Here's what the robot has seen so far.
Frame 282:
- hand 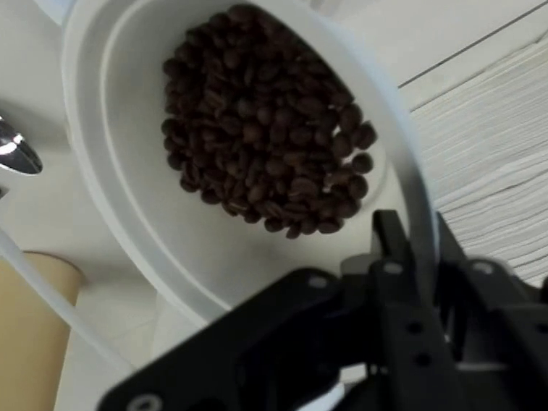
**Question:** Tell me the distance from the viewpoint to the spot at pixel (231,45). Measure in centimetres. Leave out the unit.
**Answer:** 19.4

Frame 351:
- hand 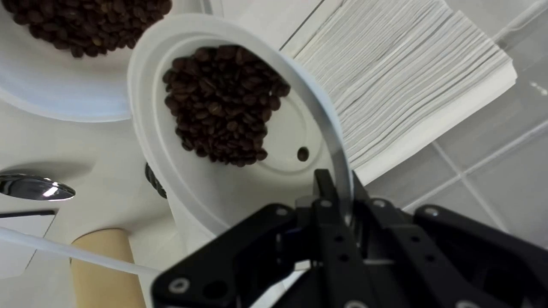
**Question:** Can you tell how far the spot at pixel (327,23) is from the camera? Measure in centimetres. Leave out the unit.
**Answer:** 33.9

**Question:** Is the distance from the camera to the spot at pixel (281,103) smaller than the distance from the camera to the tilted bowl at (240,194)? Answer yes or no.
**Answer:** yes

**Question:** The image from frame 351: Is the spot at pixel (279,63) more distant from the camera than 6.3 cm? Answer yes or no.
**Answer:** yes

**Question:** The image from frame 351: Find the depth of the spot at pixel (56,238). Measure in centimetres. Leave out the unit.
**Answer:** 48.8

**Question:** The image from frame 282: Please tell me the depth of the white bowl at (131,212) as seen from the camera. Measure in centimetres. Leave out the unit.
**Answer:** 23.1

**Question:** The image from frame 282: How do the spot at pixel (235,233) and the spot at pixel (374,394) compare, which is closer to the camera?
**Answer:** spot at pixel (374,394)

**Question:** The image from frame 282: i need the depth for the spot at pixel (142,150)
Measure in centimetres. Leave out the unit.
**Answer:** 22.8

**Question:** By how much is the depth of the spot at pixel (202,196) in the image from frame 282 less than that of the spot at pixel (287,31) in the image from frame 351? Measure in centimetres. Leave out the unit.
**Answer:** 9.9

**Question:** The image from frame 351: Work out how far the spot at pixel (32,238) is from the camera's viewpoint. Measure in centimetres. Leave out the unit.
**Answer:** 25.8

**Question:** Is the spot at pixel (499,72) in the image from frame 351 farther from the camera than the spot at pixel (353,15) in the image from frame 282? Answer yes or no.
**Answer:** no

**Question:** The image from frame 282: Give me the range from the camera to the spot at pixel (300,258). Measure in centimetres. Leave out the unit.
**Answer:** 23.0

